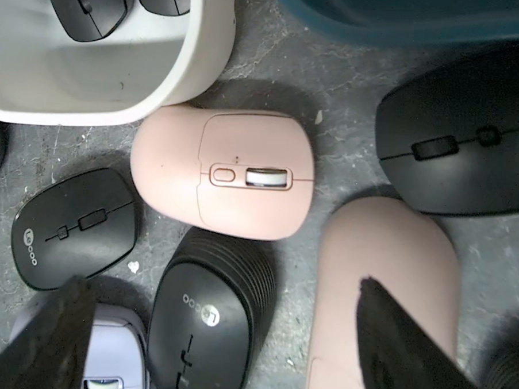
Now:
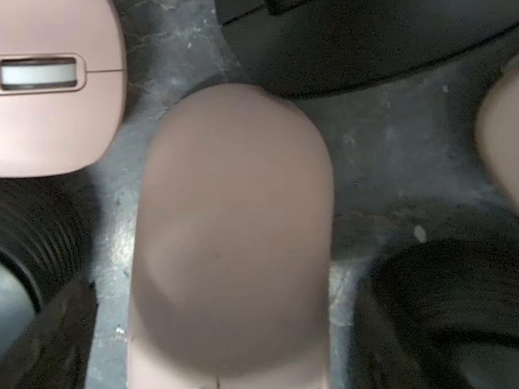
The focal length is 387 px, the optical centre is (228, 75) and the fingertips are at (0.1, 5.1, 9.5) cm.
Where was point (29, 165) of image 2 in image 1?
[254, 231]
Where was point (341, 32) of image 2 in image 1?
[466, 178]
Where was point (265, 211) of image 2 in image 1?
[410, 290]
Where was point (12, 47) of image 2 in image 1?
[254, 161]
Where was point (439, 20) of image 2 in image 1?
out of view
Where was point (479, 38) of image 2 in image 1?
out of view
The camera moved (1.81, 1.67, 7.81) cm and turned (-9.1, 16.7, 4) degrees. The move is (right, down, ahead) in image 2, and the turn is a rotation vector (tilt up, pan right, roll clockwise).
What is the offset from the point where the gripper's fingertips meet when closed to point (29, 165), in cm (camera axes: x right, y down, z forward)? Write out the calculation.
In image 1: (254, 231)
Lens distortion: small
With the camera's turn undone = (254, 231) rotated by (9.1, -16.7, -4) degrees = (150, 167)
Parallax in x = 150 − 29 = 121 px
Pixels from centre = 150 − 228 = -78 px
Depth = (focal length × move right − pixels from centre × move ahead) ÷ parallax = (387 × 1.81 − (-78) × 7.81) ÷ 121 = (700.47 − (-609.18)) ÷ 121 = 1309.65 ÷ 121 = 10.8 cm
Right of the camera ≈ -5.5 cm
Down from the camera ≈ 2.3 cm
Offset = (right, down, depth) − fingertips = (-5.5, 2.3, 10.8) − (0.1, 5.1, 9.5) = (-5.6, -2.8, 1.3) cm
Would closing now pinch that exact spot? no
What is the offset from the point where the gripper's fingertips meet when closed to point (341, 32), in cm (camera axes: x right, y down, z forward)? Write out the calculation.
In image 1: (466, 178)
Lens distortion: small, but non-square pixels can throw off triangulation
Depth by eye ≈ 9.6 cm
Right of the camera = (x − centre x) × depth ÷ focal length = (341 − 228) × 9.6 ÷ 387 = 2.8 cm
Down from the camera = (y − centre y) × depth ÷ focal length = (32 − 75) × 9.6 ÷ 387 = -1.1 cm
Offset = (right, down, depth) − fingertips = (2.8, -1.1, 9.6) − (0.1, 5.1, 9.5) = (2.7, -6.2, 0.1) cm
Would closing now pinch that exact spot? no
